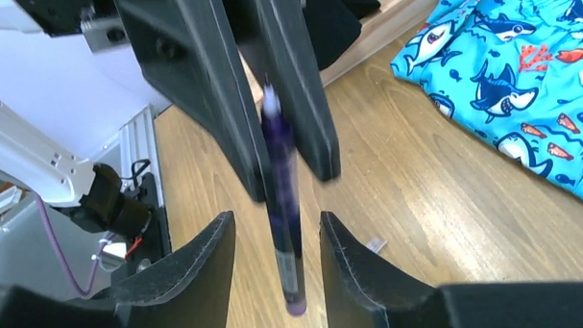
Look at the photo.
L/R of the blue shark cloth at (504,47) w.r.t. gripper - right
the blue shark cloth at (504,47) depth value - 38.9 cm
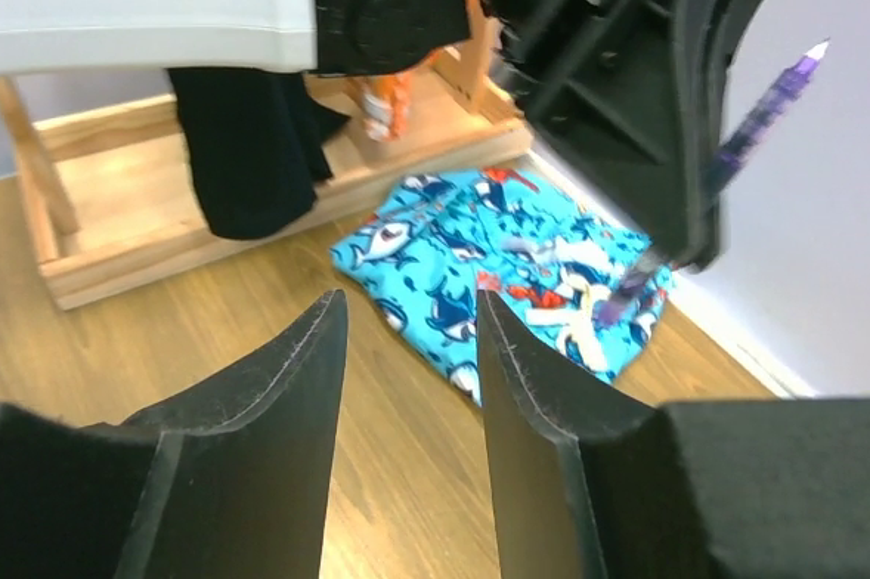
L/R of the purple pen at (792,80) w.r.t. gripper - right
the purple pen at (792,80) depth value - 18.5 cm
